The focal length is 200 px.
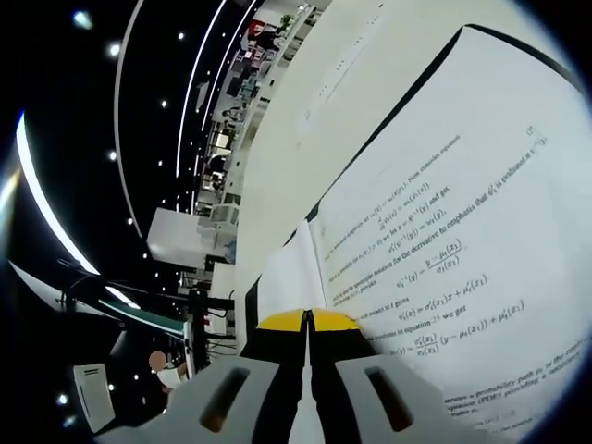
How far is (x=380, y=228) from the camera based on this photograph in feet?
0.28

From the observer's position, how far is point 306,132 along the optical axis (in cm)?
23.1

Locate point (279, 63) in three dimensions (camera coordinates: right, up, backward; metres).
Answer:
(-0.255, 1.710, -1.508)

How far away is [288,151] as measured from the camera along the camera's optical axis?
0.29m

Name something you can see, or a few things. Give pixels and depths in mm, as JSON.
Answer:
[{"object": "printed page", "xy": [444, 232], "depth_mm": 57}]

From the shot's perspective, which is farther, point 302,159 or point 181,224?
point 181,224

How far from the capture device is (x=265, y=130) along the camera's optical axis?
0.58m

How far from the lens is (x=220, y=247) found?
3.98 meters

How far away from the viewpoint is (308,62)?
0.32 metres

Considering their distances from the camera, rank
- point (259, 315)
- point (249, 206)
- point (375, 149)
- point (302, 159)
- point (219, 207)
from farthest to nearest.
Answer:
point (219, 207) > point (249, 206) > point (259, 315) > point (302, 159) > point (375, 149)

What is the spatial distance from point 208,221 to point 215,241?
22.59 inches

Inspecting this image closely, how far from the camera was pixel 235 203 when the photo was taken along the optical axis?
2950 mm

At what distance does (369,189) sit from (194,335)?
493 mm

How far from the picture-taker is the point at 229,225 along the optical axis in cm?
317.6

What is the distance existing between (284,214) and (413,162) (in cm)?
18.4

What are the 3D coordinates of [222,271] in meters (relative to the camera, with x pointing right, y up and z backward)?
(-0.814, -0.451, -1.793)

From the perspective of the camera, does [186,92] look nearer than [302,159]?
No

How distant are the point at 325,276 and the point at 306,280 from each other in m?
0.03
